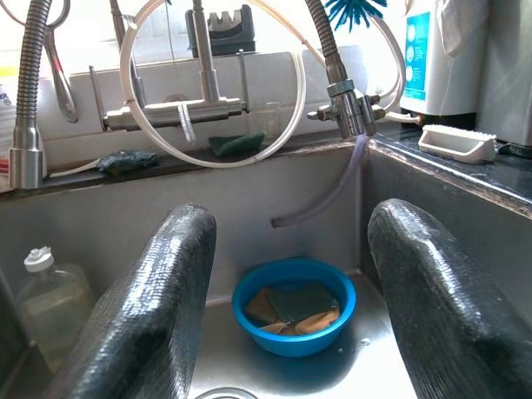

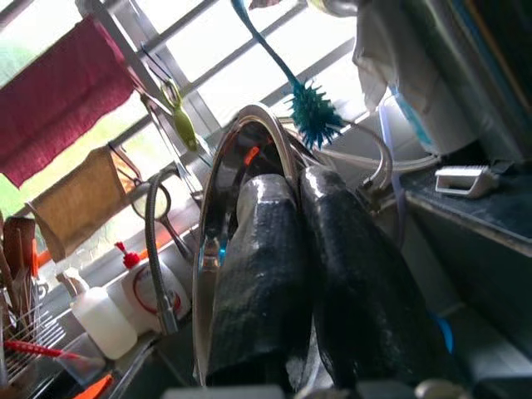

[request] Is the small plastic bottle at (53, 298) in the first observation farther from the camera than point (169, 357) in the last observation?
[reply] no
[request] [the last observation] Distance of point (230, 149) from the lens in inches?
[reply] about 7.4 inches
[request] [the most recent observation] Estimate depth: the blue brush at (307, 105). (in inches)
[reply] about 16.6 inches
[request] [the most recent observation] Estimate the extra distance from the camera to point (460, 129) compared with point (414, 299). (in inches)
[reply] about 14.2 inches
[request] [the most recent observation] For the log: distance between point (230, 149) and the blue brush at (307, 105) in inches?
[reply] about 10.2 inches
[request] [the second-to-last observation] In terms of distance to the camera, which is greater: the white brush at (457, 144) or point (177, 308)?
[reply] the white brush at (457, 144)
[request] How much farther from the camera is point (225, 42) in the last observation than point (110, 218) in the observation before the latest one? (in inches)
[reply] 8.1 inches
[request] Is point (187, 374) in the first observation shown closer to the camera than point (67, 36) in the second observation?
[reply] yes
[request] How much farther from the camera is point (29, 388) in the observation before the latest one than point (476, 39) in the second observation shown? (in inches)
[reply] 3.8 inches
